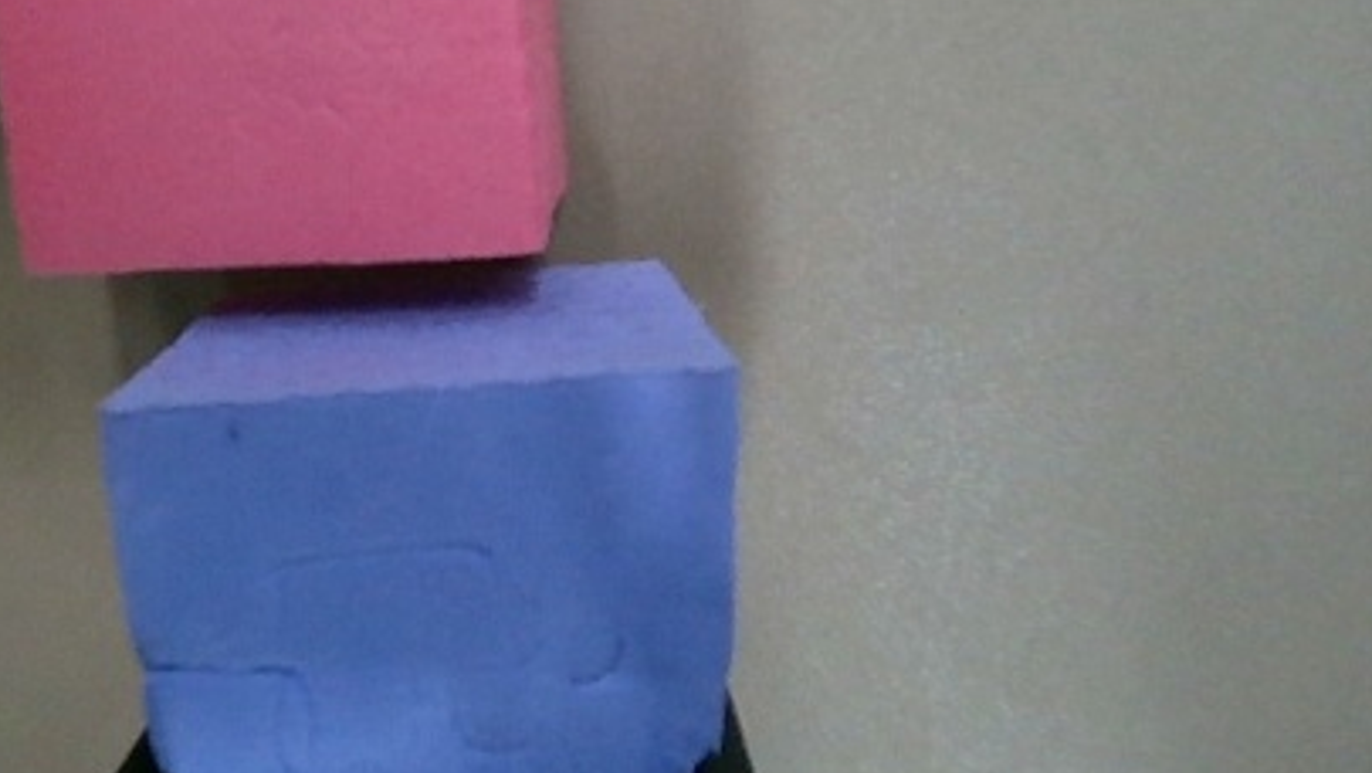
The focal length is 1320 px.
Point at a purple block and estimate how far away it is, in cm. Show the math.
Pixel: (431, 527)
Endpoints: (143, 659), (730, 610)
Size in the image = √((730 - 143)² + (659 - 610)²) = 589 px
Real size ≈ 5.6 cm
Distance = focal length · real size / size in the image = 1320 · 5.6 / 589 = 12.6 cm
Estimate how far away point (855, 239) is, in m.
0.197
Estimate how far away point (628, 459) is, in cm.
12.3
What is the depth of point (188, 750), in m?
0.127
